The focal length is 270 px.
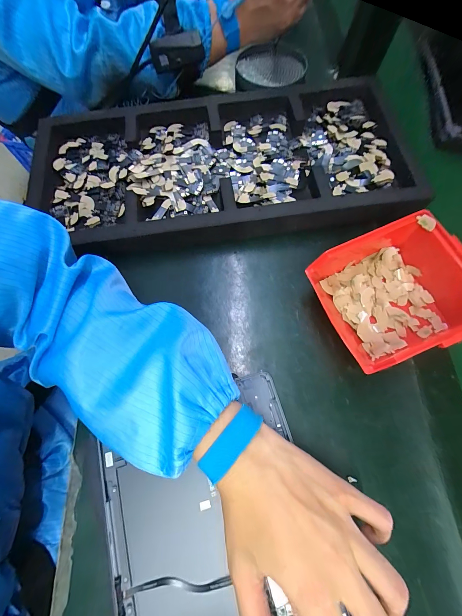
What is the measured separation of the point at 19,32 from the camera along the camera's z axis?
0.333m

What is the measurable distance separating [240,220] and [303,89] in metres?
0.231

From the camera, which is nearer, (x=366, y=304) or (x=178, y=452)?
(x=178, y=452)

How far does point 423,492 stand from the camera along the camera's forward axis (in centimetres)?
24.3

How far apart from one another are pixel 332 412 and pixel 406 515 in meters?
0.101

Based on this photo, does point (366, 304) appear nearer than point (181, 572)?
No

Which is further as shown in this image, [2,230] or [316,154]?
[316,154]

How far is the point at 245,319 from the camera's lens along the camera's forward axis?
0.308 meters

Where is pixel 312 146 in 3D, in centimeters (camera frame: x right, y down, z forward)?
(11.0, -21.6, 35.9)

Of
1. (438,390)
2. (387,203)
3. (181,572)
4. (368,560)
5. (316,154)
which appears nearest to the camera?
(368,560)

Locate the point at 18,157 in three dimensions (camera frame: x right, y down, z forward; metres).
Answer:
(-0.848, -0.599, 1.075)

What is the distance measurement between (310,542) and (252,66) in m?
0.585

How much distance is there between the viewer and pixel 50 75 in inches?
14.43

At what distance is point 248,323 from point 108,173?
27.1 cm

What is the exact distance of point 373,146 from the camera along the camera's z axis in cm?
35.2

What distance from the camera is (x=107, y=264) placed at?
0.281 m

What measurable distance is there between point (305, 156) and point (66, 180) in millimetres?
318

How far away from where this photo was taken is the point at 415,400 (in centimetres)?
26.7

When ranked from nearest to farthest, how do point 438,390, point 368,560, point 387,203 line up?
1. point 368,560
2. point 438,390
3. point 387,203

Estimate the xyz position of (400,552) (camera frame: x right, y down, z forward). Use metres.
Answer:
(0.147, 0.212, 0.233)

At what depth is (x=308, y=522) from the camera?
173mm

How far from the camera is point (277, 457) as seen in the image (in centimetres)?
19.4

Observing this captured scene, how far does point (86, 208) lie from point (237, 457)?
0.332 m
